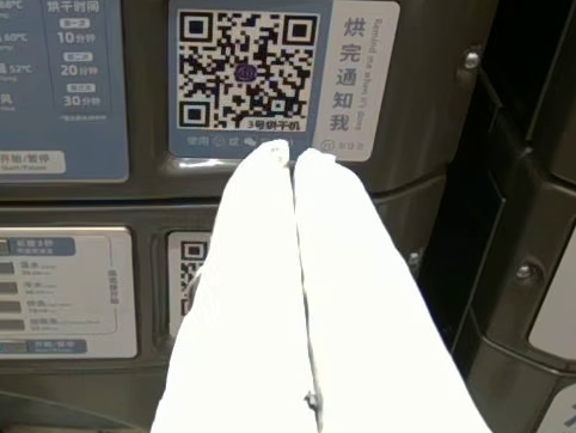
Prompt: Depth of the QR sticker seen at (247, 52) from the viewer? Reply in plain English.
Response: In camera coordinates, the QR sticker seen at (247, 52) has a depth of 34.7 cm.

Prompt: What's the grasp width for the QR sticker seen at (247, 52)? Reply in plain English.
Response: The span of the QR sticker seen at (247, 52) from edge to edge is 6.1 cm.

